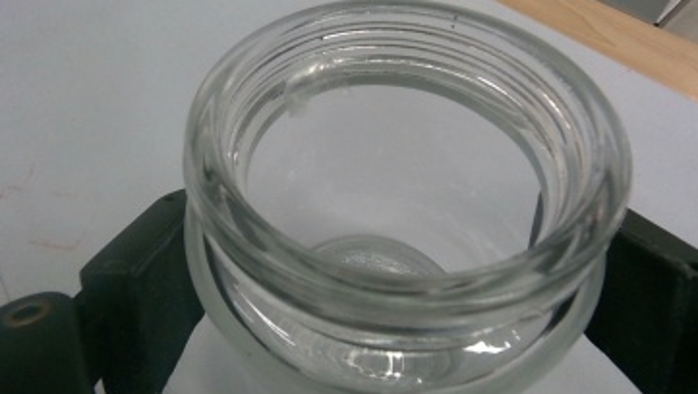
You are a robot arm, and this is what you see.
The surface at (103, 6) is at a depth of 0.248 m.
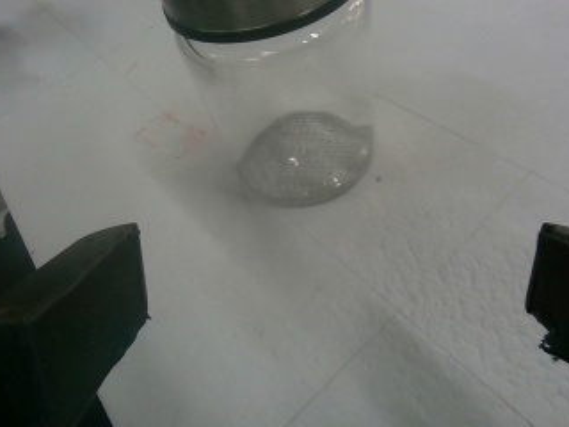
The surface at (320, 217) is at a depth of 0.184 m.
